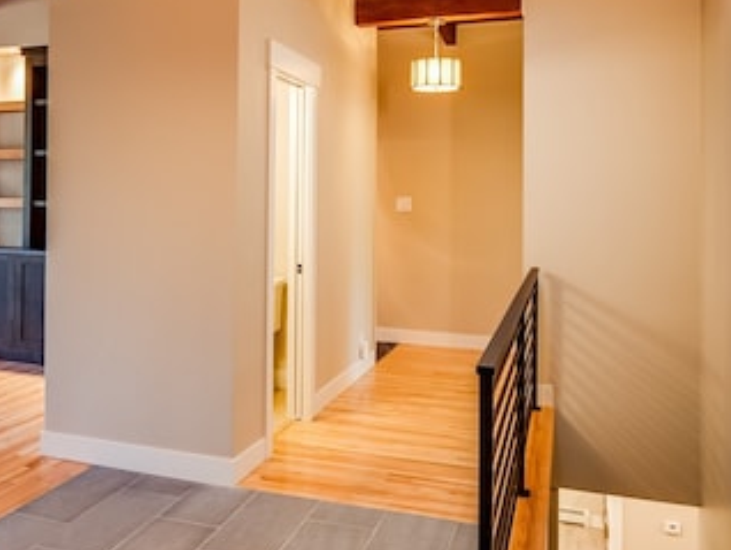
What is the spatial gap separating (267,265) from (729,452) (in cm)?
241

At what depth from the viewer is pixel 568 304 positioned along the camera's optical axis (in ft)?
15.2

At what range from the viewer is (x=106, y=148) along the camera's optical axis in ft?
12.5

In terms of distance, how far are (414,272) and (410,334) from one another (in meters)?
0.57

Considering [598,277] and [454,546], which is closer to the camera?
[454,546]

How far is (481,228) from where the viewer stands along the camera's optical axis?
6880 mm

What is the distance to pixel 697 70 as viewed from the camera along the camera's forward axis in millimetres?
4328

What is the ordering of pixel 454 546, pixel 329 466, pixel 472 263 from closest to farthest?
pixel 454 546
pixel 329 466
pixel 472 263

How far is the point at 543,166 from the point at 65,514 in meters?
3.18

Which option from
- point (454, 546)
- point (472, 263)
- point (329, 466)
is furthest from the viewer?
point (472, 263)

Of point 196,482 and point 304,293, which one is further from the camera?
point 304,293

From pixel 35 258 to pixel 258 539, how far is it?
12.5 feet

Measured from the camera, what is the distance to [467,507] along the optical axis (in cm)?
364

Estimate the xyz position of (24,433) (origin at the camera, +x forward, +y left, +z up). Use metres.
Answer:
(4.45, 2.03, -0.93)

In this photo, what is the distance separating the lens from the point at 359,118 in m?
5.55

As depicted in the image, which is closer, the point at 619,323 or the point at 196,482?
the point at 196,482

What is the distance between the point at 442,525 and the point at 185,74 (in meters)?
2.41

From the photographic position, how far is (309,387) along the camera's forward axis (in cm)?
477

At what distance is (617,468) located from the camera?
468 cm

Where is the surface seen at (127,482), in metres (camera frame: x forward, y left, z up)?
(3.78, 1.19, -1.01)

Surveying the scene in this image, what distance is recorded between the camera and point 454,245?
274 inches

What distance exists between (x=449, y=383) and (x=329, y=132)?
2099 millimetres

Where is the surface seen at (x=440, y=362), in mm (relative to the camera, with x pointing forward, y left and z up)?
(6415, -593, -693)
